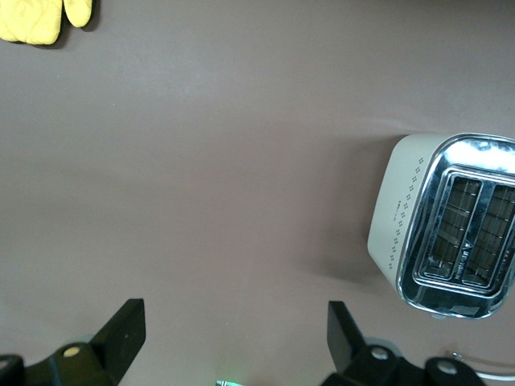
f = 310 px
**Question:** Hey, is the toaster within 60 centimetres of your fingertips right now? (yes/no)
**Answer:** yes

